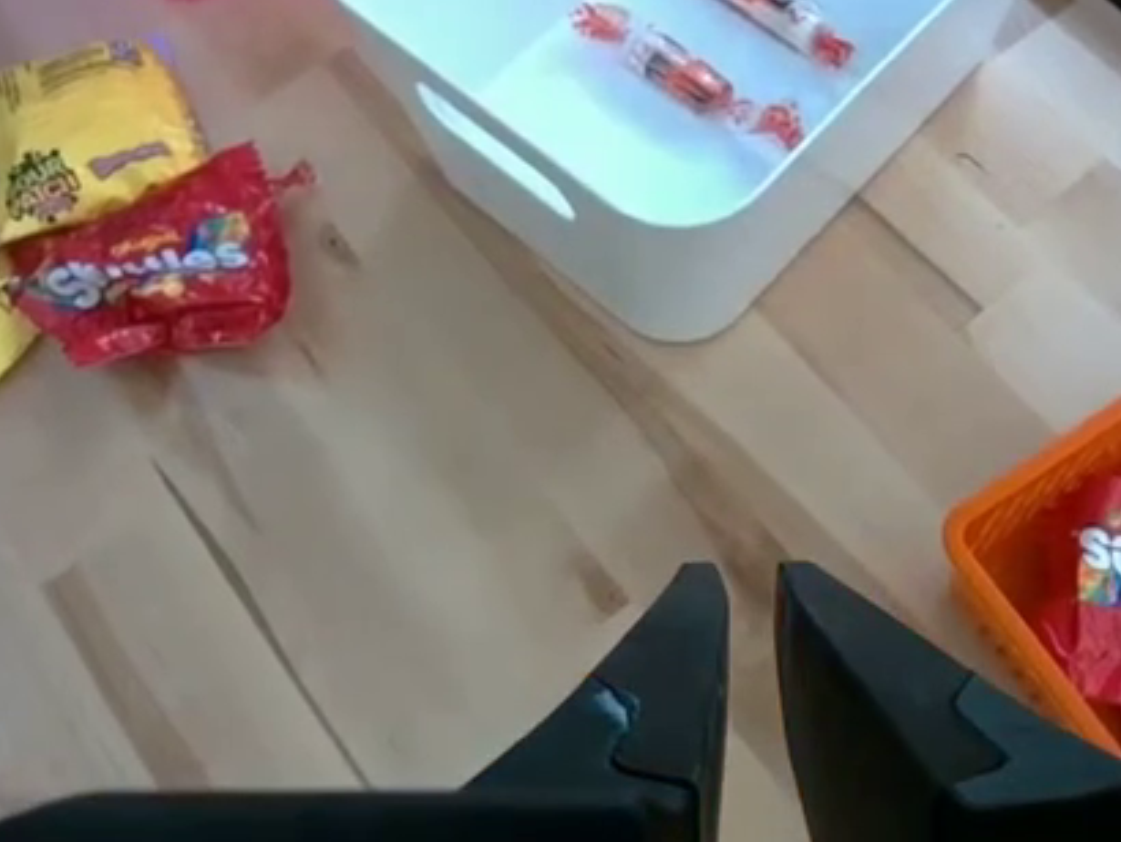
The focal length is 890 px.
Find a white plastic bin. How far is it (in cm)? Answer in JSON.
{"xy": [608, 206], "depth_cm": 20.5}
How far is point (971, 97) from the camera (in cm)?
31.0
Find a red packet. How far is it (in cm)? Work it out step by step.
Position in the image: (162, 277)
Edge pixels: (44, 331), (279, 228)
Apparent size = √((279 − 44)² + (331 − 228)²) = 257 px
Actual size ≈ 7.5 cm
Distance = focal length × actual size / apparent size = 890 × 7.5 / 257 = 26.0 cm
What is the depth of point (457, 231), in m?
0.294
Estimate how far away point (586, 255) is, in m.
0.248
